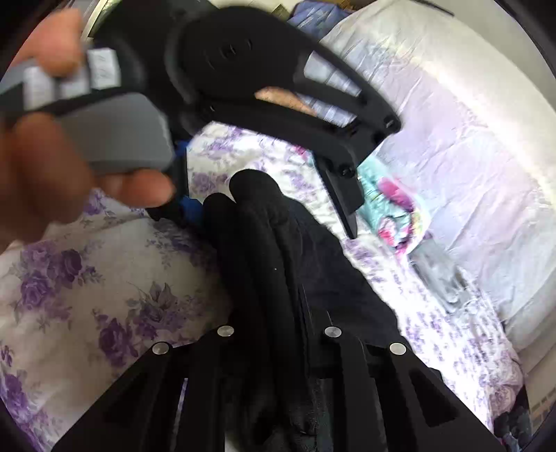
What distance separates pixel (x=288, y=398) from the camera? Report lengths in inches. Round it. ~3 inches
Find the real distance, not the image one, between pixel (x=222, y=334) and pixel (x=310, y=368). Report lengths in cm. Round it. ~4 centimetres
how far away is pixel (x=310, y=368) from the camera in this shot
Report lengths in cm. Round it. ~6 centimetres
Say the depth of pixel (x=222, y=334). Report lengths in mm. ~78 millimetres
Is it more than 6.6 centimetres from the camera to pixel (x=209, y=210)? Yes
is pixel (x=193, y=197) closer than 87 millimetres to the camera No
